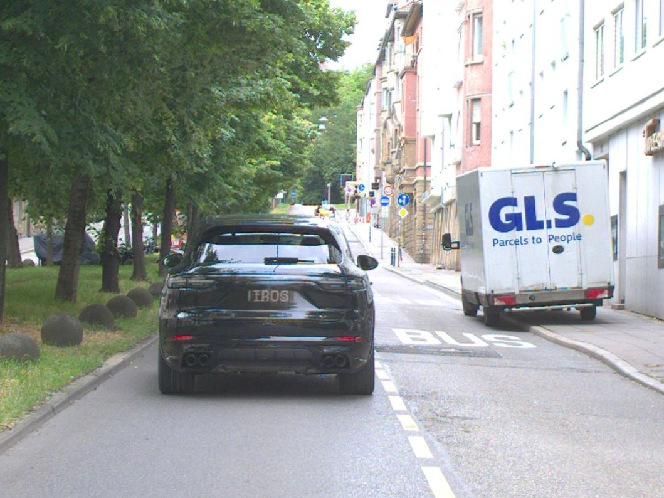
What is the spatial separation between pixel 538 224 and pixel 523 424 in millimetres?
18578

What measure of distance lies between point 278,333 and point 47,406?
7.73ft

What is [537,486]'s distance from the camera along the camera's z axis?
43.7 feet

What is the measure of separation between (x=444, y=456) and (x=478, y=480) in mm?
1509

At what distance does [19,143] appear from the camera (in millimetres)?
24537

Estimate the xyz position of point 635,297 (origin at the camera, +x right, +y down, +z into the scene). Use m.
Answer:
(6.09, 0.97, 43.11)

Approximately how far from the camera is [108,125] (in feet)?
85.3

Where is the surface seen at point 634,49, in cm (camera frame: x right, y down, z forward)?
(619, -405, 4391)

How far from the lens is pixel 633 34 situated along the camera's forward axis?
144 feet

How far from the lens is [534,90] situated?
67.3 m

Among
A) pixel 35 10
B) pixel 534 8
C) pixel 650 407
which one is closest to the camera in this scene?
pixel 650 407

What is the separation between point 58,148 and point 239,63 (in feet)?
22.0

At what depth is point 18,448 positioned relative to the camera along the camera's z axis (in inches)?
563

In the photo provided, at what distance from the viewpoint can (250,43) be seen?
27.2 m

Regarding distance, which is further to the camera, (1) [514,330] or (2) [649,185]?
(2) [649,185]

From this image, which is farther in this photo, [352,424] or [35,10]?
[35,10]

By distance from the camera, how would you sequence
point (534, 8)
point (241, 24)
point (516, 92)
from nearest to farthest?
point (241, 24) → point (534, 8) → point (516, 92)

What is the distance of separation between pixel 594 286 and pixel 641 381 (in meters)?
10.6

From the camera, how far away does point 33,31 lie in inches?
973

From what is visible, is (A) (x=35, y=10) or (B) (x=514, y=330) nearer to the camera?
(A) (x=35, y=10)

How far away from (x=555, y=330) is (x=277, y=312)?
21.0 meters

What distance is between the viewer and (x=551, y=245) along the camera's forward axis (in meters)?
36.5

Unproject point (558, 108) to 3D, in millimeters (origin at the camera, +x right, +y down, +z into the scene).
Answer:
(6419, -3933, 60669)
